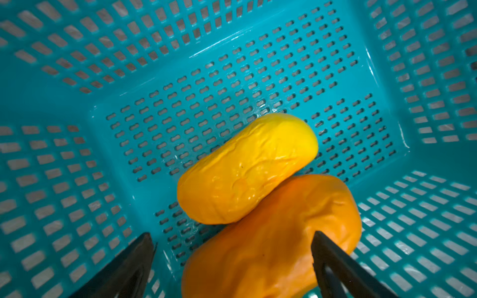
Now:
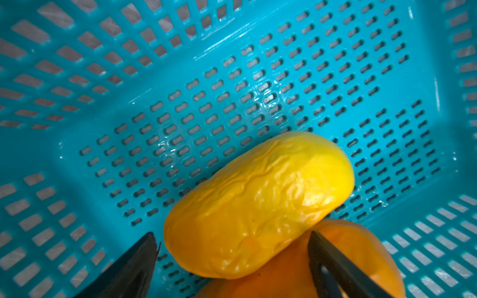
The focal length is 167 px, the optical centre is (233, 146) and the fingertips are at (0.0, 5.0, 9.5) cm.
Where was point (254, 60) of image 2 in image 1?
[241, 58]
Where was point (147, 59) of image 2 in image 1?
[155, 54]
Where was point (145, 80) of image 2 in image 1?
[156, 68]
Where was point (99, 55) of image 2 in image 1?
[124, 45]
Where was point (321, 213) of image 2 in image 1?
[291, 162]
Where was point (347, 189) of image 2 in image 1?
[311, 150]
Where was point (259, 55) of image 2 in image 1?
[245, 54]
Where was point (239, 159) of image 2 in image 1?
[231, 137]
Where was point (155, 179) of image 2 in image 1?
[165, 151]
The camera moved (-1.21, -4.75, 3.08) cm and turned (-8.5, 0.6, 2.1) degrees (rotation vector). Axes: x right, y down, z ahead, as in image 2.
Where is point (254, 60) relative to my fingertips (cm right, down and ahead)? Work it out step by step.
Same point in image 1: (241, 58)
Lens distortion: small, but non-square pixels can throw off triangulation
Estimated depth ≈ 12.3 cm
Right of the camera ≈ 1.5 cm
Down from the camera ≈ -5.9 cm
Offset = (right, down, depth) - fingertips = (1.5, -5.9, 12.3) - (0.0, 5.0, 9.5) = (1.5, -10.9, 2.8) cm
Would closing now pinch that exact spot? no
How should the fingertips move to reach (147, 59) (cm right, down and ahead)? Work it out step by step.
Same point in image 1: (155, 54)
Lens distortion: small, but non-square pixels can throw off triangulation
Estimated depth ≈ 10.3 cm
Right of the camera ≈ -5.3 cm
Down from the camera ≈ -5.0 cm
Offset = (right, down, depth) - fingertips = (-5.3, -5.0, 10.3) - (0.0, 5.0, 9.5) = (-5.3, -10.0, 0.8) cm
Would closing now pinch that exact spot? no
